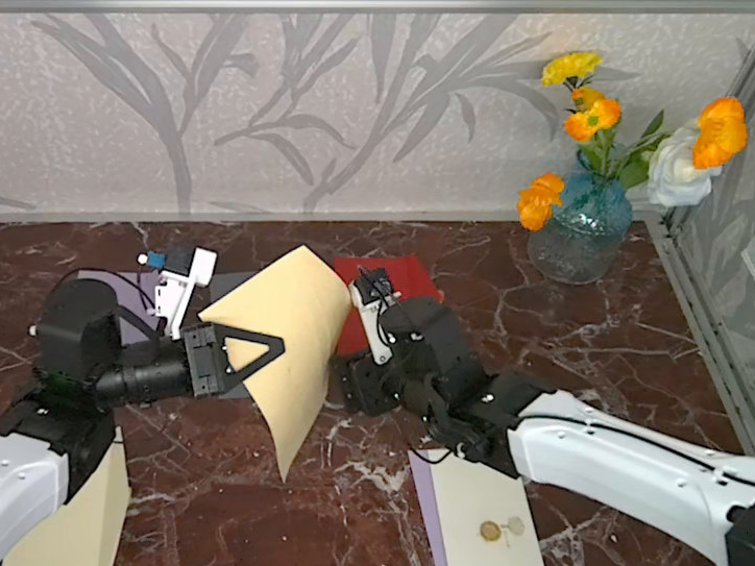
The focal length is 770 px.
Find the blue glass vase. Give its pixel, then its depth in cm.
(587, 238), 107.5 cm
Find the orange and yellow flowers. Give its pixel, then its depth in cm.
(679, 168), 82.9 cm
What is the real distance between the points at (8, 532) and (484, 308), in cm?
77.7
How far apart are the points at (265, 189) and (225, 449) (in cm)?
44.5
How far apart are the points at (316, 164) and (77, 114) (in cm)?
36.6
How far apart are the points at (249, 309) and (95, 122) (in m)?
0.536
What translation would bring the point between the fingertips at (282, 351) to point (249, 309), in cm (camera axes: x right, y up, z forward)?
-3.1, 4.1, 0.3
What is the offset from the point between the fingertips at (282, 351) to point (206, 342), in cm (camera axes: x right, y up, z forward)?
-6.6, 1.4, -6.4
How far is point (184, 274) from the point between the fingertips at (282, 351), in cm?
12.0
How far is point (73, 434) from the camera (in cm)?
61.4
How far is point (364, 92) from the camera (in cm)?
109.8
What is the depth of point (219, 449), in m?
0.975
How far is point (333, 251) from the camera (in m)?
1.193
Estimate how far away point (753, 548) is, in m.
0.444
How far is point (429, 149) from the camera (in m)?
1.183
